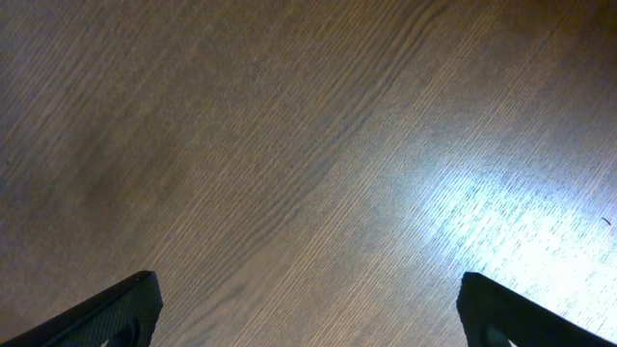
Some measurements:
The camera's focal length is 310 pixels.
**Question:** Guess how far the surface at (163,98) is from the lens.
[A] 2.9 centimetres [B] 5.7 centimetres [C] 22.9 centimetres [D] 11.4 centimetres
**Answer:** C

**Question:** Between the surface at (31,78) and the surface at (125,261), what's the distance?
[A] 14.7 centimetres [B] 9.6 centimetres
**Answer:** A

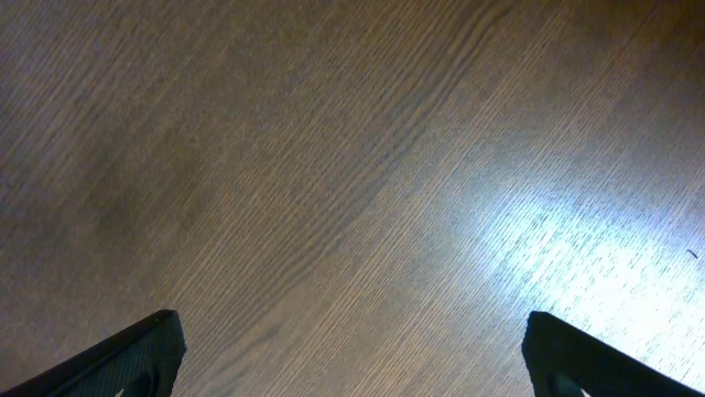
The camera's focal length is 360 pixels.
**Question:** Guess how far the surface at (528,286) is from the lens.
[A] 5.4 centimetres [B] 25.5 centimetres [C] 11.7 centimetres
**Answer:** B

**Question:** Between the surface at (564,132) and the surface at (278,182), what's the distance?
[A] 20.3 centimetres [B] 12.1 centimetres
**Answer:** A

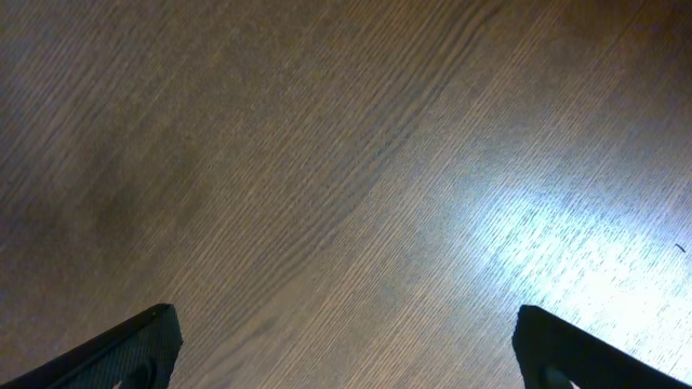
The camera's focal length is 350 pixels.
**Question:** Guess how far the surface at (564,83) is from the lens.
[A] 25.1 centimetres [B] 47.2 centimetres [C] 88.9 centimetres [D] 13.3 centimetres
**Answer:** A

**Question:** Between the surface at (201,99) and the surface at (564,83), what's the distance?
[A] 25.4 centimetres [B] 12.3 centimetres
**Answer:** A

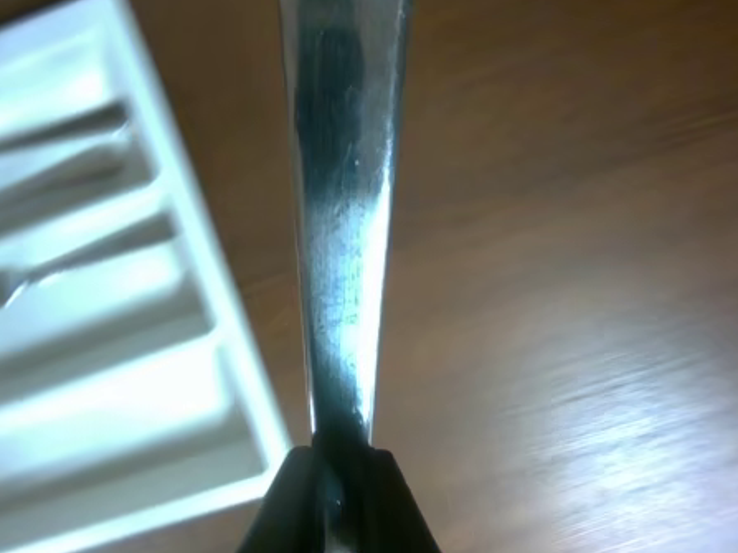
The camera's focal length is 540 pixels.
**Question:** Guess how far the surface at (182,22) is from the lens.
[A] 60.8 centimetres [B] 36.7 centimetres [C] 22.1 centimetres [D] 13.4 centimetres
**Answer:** B

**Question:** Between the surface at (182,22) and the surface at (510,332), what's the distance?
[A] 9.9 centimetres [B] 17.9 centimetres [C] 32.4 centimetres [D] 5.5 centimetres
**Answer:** C

